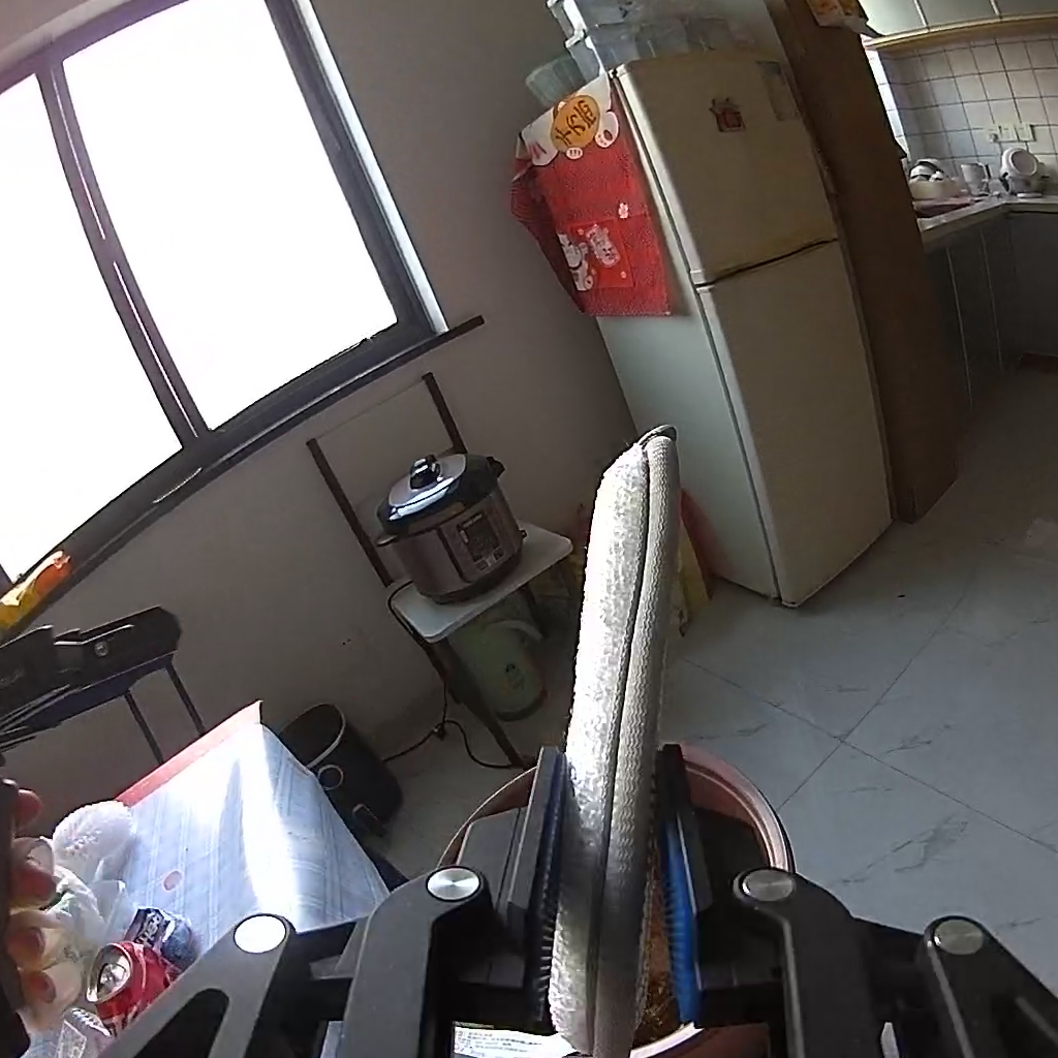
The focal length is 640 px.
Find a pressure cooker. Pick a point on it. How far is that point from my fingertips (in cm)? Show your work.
Where the fingertips would meet: pixel (611, 775), depth ≈ 12.9 cm
Pressure cooker: pixel (445, 517), depth ≈ 124.7 cm
Forward = object depth - fingertip depth = 124.7 - 12.9 = 111.8 cm
Right of the fingertips ≈ -32.4 cm
Down from the fingertips ≈ -20.4 cm
Total distance = sqrt(forward^2 + right^2 + down^2) = sqrt(111.8^2 + (-32.4)^2 + (-20.4)^2) = 118.2 cm
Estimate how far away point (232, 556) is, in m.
1.36
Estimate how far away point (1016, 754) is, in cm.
104.4
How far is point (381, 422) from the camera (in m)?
1.48
